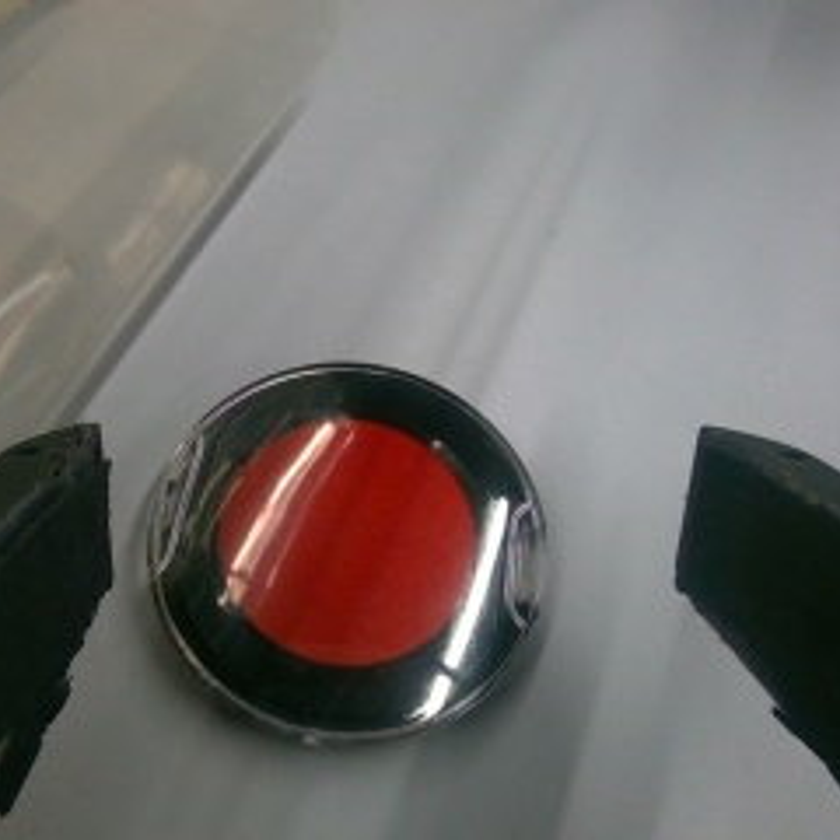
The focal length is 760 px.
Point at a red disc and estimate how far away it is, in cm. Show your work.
Location: (344, 544)
Opposite edges: (239, 477), (452, 605)
Size in pixels = sqrt((452 - 239)^2 + (605 - 477)^2) = 249 px
Real size ≈ 4.0 cm
Distance from the camera = focal length * real size / size in pixels = 760 * 4.0 / 249 = 12.2 cm
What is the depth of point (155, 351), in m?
0.150
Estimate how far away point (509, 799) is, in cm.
11.0
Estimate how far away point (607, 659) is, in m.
0.120
